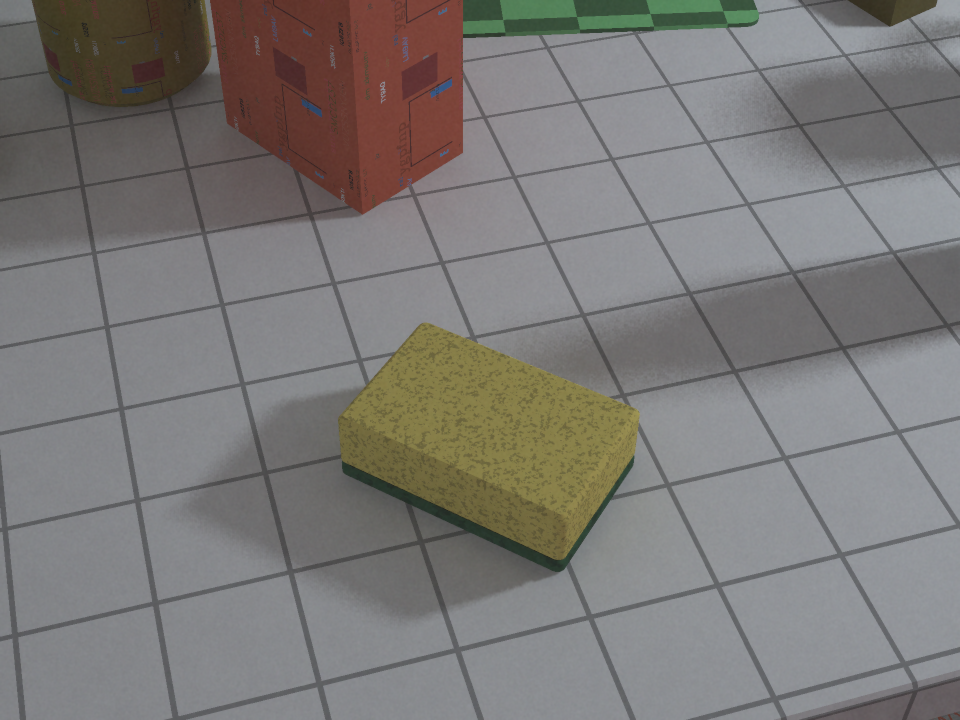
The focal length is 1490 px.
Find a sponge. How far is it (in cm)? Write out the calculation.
Position in the image: (489, 444)
Opposite edges: (367, 384), (611, 497)
Apparent size = sqrt((611 - 367)^2 + (497 - 384)^2) = 269 px
True size ≈ 9.8 cm
Distance = focal length * true size / apparent size = 1490 * 9.8 / 269 = 54.3 cm
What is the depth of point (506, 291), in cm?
62.8
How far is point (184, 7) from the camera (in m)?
0.694
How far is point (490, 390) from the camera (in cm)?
54.5
